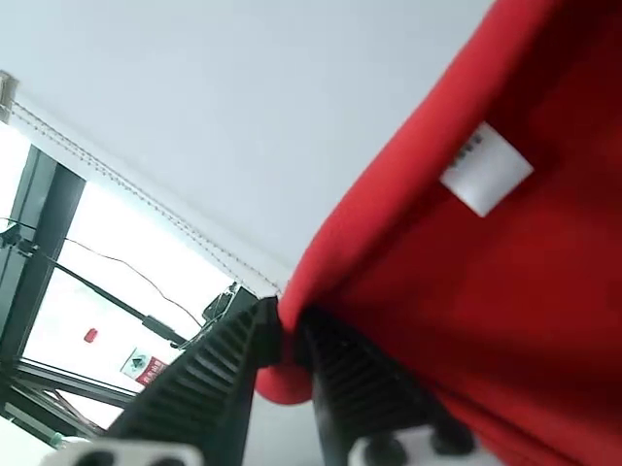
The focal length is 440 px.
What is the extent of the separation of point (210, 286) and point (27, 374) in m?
0.76

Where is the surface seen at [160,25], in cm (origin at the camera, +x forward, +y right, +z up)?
(72.5, -24.3, 34.4)

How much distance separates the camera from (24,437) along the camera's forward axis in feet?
4.72

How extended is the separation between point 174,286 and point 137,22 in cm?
79.5

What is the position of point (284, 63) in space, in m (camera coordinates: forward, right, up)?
(0.700, -0.039, 0.272)

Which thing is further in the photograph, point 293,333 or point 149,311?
point 149,311

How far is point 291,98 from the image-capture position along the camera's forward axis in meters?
0.73

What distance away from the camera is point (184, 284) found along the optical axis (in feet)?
4.32

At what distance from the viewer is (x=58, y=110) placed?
88.2 centimetres

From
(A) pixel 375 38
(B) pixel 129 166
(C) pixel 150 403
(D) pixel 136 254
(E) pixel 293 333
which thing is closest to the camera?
(C) pixel 150 403

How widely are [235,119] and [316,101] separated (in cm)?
15.5

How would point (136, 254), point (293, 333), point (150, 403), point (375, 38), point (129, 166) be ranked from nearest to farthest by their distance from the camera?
1. point (150, 403)
2. point (293, 333)
3. point (375, 38)
4. point (129, 166)
5. point (136, 254)

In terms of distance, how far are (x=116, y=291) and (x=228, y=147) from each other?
2.637 ft

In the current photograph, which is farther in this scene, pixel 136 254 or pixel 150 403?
pixel 136 254

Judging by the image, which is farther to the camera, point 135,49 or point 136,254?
point 136,254

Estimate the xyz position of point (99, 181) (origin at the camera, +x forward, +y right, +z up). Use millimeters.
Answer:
(924, -439, 112)

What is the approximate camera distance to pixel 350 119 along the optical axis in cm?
72.0

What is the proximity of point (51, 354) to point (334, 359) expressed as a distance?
1721 mm

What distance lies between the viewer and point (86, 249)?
1.32 meters

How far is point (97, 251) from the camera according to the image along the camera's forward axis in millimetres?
1319

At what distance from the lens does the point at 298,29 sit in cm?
66.7

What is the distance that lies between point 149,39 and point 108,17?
0.08 meters

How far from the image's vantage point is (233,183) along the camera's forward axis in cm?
85.3
